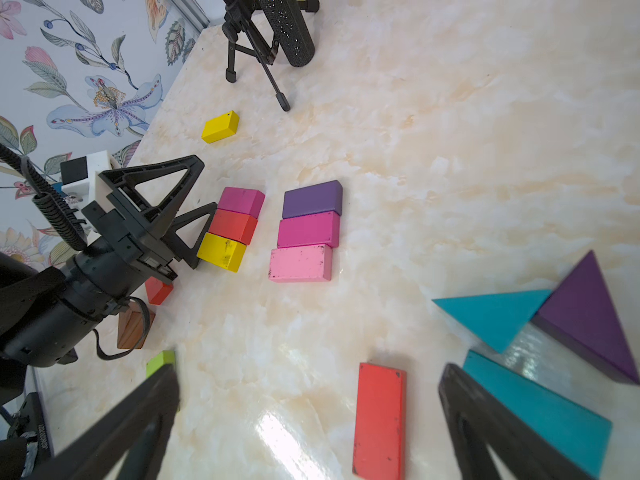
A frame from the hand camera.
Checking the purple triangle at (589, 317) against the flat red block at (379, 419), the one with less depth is the purple triangle.
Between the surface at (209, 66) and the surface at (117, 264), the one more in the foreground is the surface at (117, 264).
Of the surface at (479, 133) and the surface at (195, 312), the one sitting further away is the surface at (195, 312).
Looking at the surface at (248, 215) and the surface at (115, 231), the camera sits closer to the surface at (115, 231).
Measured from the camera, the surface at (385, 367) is 0.19 m away.
